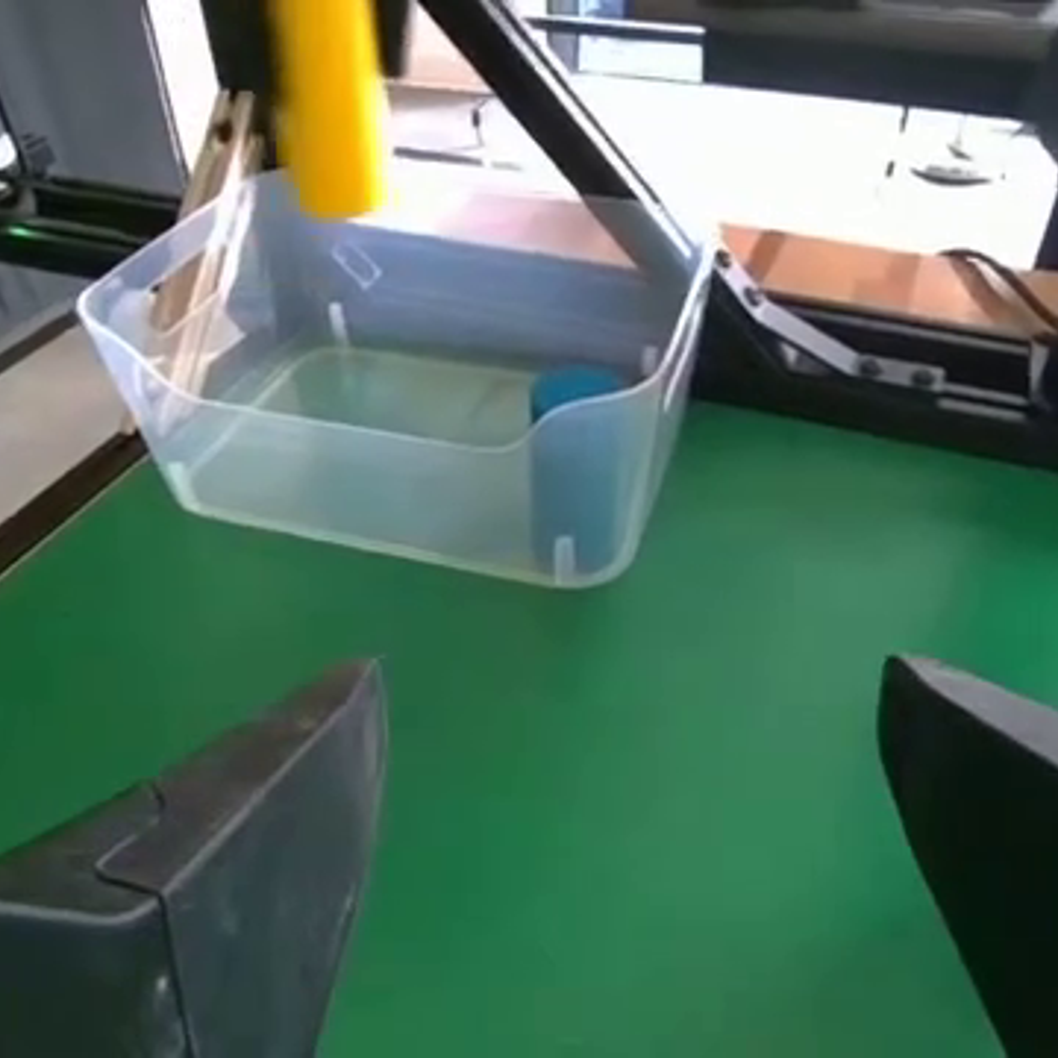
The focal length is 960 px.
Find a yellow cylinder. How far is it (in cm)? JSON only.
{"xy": [330, 116], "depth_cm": 25.6}
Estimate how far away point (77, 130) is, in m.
2.103
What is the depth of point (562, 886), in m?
0.241
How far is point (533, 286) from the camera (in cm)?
40.2
